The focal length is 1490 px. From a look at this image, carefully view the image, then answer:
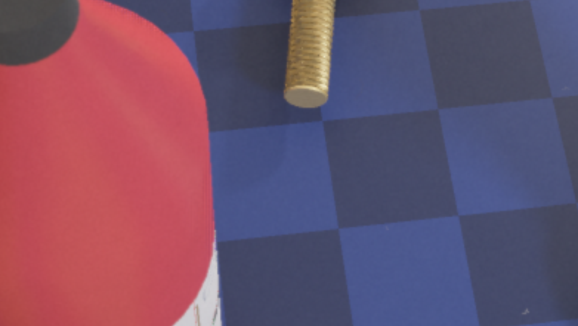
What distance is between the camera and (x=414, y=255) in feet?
2.146

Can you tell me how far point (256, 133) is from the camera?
2.226ft

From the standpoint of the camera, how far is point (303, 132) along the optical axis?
0.679 m

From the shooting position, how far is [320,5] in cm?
67.3

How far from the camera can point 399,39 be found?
2.302 feet
